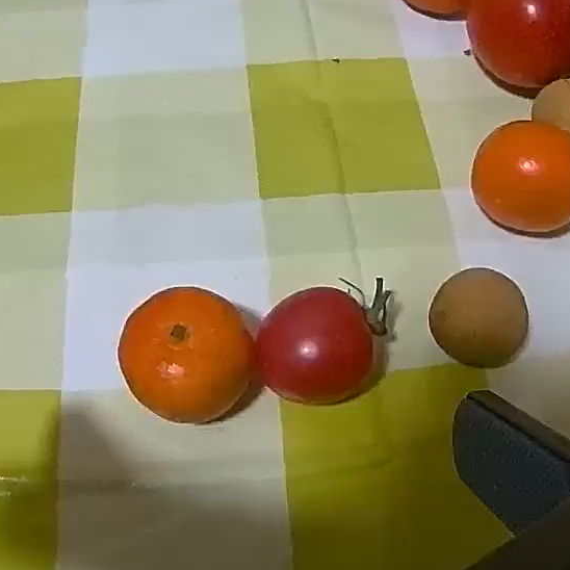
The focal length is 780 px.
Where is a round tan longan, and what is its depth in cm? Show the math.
Location: (477, 316)
Edge pixels: (479, 267), (479, 368)
Span in the image = 368 - 267 = 101 px
True span ≈ 2.5 cm
Distance from the camera = focal length * true span / span in the image = 780 * 2.5 / 101 = 19.3 cm
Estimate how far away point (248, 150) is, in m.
0.238
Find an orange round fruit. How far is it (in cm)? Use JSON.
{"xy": [529, 176], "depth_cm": 19.9}
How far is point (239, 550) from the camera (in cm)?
17.1
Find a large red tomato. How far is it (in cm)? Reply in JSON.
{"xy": [526, 20], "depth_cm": 22.3}
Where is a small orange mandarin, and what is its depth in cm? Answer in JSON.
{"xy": [186, 353], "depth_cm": 17.6}
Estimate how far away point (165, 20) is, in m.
0.273
